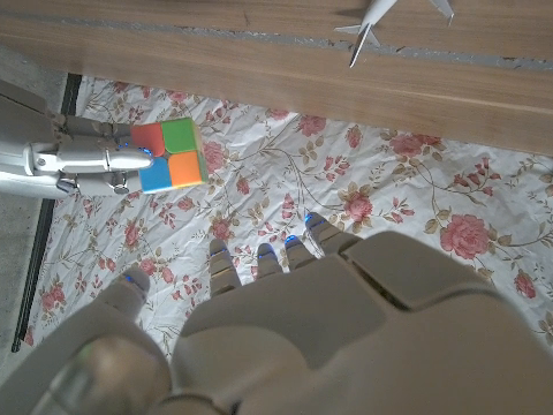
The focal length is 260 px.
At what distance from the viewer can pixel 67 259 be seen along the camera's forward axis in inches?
30.77

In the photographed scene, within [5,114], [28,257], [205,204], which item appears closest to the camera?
[5,114]

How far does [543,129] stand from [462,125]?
0.101 meters

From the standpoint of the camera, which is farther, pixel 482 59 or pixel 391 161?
pixel 391 161

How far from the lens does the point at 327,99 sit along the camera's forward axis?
1.686 feet

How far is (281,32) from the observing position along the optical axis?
13.73 inches

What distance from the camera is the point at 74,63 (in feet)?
2.191

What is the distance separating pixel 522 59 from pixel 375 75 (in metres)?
0.156

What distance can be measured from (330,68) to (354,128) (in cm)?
21.5

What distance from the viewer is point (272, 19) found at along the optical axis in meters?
0.328

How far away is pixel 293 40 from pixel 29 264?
1076 millimetres

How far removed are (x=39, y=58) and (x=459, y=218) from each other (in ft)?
3.677

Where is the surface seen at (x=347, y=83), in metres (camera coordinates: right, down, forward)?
(0.115, -0.187, 0.439)

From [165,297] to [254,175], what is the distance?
1.284 feet

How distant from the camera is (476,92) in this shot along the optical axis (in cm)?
38.3

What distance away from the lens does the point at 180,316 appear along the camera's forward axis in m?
0.674

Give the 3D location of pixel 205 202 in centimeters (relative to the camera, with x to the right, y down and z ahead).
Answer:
(-18.9, -1.2, 67.0)

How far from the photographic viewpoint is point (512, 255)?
506 mm

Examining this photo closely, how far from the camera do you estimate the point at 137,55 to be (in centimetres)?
52.6

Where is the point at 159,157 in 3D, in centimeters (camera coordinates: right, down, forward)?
(-9.4, -3.7, 20.1)

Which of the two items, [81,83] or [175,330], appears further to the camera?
[81,83]

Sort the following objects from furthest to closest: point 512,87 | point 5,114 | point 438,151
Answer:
point 438,151
point 512,87
point 5,114

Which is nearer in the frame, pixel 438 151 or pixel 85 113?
pixel 438 151
